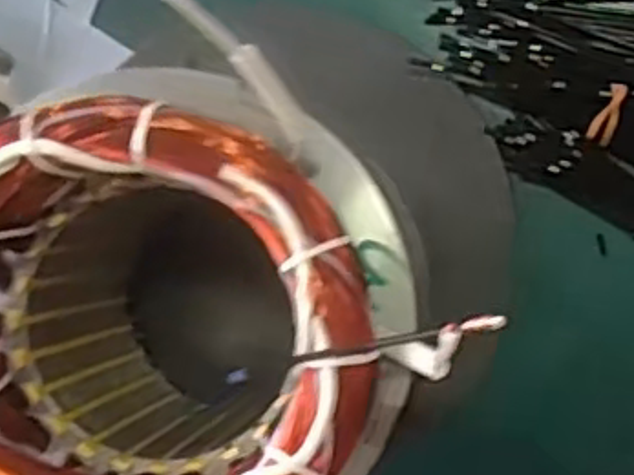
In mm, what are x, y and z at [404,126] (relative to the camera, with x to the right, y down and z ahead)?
(37, -46, 426)

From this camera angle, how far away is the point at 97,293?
0.407m

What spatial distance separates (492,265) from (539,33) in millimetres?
100

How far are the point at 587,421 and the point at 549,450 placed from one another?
0.073 ft

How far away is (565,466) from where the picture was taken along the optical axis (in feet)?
1.452

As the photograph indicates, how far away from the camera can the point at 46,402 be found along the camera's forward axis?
1.071 ft

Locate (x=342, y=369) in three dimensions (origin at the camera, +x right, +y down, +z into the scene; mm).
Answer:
(7, 36, 275)

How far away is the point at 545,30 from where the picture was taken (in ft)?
1.383

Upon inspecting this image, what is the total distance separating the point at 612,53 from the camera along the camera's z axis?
0.416 meters

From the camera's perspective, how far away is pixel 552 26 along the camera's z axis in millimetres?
421

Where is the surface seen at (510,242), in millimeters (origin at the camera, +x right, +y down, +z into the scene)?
(83, 2, 433)

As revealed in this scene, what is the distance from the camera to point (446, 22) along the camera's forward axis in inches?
17.01

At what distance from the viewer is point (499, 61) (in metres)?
0.417

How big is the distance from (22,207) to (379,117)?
172 mm

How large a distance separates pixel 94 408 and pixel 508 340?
0.186 metres

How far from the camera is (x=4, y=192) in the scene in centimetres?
29.1
